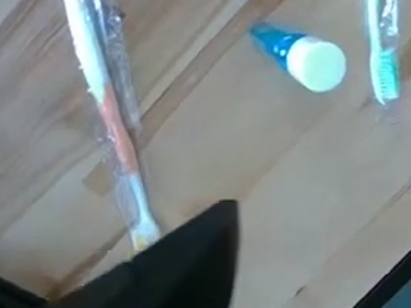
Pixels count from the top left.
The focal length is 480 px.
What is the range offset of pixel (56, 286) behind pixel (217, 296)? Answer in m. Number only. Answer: 0.250
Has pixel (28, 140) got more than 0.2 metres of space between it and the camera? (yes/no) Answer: yes
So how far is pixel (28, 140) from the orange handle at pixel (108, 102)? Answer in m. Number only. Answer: 0.052
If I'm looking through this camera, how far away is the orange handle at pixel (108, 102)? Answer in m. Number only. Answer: 0.291
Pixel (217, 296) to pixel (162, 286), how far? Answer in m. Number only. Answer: 0.025
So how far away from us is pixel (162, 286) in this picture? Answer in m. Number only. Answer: 0.069
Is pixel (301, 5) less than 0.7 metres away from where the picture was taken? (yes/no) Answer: yes
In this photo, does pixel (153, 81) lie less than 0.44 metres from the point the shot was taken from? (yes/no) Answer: yes
